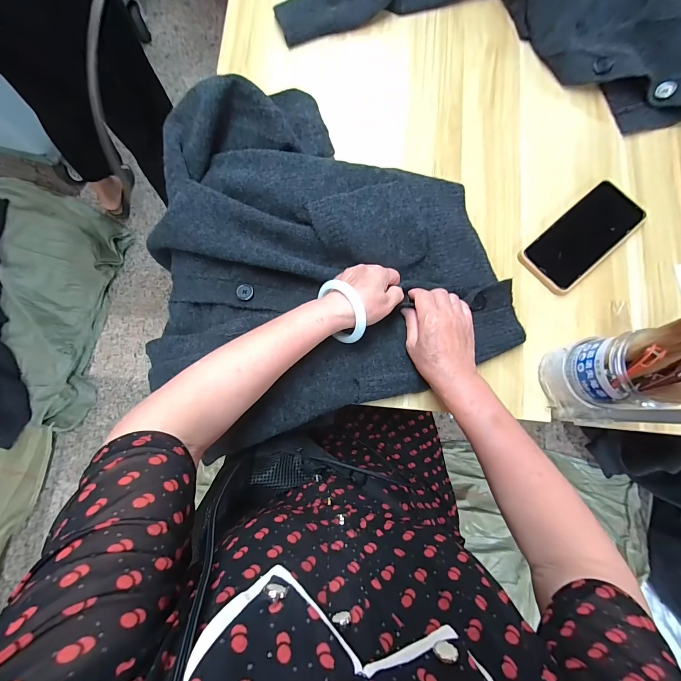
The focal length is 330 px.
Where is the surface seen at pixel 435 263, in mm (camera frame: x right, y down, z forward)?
(118, -96, 419)

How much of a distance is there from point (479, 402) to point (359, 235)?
0.23 meters

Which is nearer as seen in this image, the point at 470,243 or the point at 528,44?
the point at 470,243

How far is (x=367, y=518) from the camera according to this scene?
29.8 cm

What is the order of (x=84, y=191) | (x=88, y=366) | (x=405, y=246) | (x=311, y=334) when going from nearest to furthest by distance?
(x=311, y=334) < (x=405, y=246) < (x=88, y=366) < (x=84, y=191)

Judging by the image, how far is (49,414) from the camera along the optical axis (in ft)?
3.48

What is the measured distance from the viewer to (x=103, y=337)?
114.3 centimetres

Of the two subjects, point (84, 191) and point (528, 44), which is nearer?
point (528, 44)

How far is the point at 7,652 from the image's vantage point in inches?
5.02

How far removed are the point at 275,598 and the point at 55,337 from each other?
132.4 cm

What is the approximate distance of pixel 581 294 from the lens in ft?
1.43

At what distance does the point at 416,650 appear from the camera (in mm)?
174

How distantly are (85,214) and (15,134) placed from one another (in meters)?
0.28

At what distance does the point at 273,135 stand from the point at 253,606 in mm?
471

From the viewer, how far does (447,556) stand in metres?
0.25

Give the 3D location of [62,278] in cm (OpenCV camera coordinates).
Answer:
(-103.3, -22.9, 119.2)

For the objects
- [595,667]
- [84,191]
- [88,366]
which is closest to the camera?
[595,667]

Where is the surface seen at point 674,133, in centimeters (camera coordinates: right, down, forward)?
(45.1, -28.1, 46.9)

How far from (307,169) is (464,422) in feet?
1.15

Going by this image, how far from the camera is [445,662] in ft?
0.56

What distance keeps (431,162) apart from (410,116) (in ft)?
0.28

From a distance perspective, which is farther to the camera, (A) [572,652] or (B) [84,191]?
(B) [84,191]

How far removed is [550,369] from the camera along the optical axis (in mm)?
393
